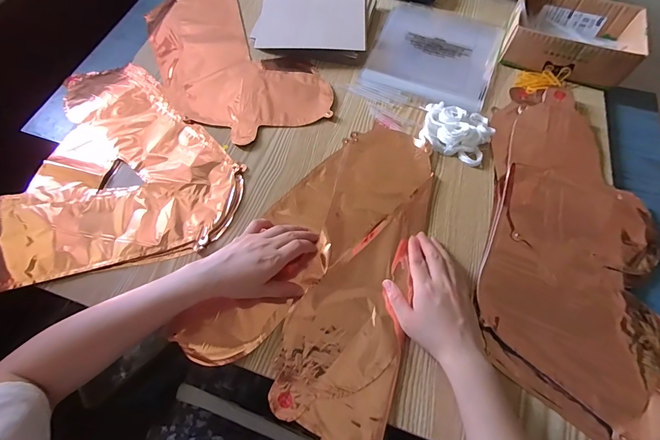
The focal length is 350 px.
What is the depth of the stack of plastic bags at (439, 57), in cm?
61.5
